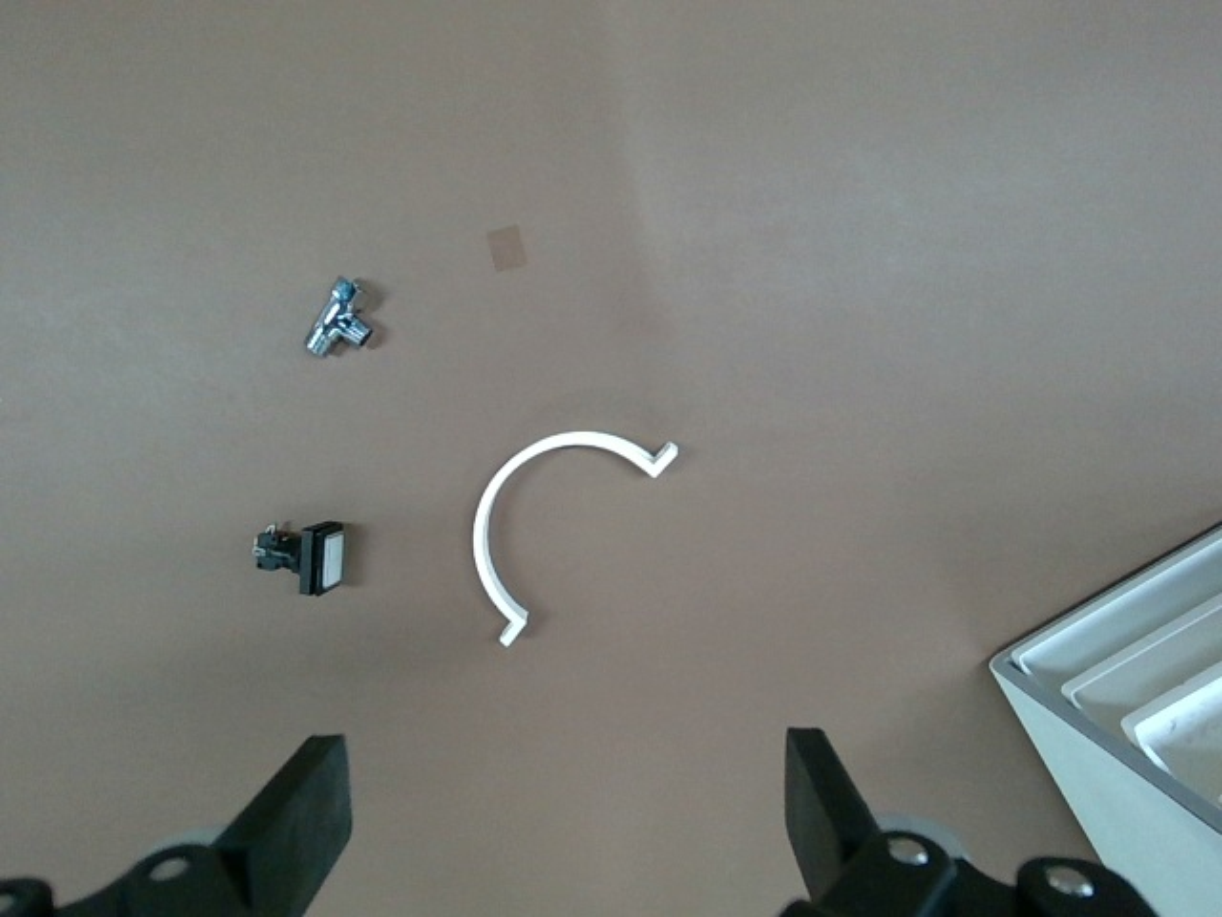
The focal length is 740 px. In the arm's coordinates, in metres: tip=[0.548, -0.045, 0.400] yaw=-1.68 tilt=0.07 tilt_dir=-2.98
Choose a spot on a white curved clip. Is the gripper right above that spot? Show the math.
White curved clip: at (596, 440)
Going straight down, the gripper lands at: (594, 468)
Offset right in the picture ≈ 0.003 m
Offset up in the picture ≈ 0.022 m
Picture right, in the arm's axes = (cos(yaw), sin(yaw)) = (cos(-1.68), sin(-1.68)) = (-0.109, -0.994)
Picture up, in the arm's axes = (-sin(yaw), cos(yaw)) = (0.994, -0.109)
Move = offset right × picture right + offset up × picture up = 0.003 × (-0.109, -0.994) + 0.022 × (0.994, -0.109) = (0.022, -0.005) m
Target = tip + move = (0.548, -0.045) + (0.022, -0.005) = (0.570, -0.050) m
Length of the move = √(0.022² + (-0.005)²) = 0.023 m
Lined up (within 0.02 m)? 0.023 ≥ 0.02, so no
